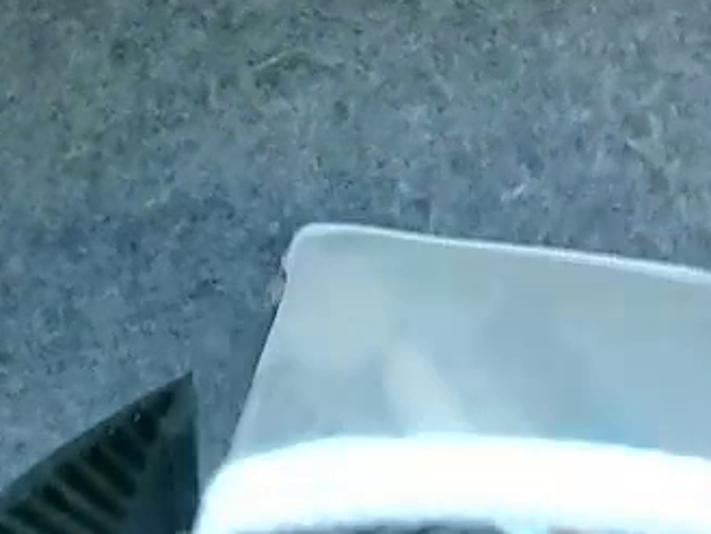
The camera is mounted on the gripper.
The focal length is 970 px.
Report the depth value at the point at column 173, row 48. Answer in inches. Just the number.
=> 11.2
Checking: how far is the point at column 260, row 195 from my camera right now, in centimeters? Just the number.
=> 28.2
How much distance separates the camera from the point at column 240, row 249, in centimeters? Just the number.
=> 28.1
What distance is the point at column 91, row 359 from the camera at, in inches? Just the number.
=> 11.0
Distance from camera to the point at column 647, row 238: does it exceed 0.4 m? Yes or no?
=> no
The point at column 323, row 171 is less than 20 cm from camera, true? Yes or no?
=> no
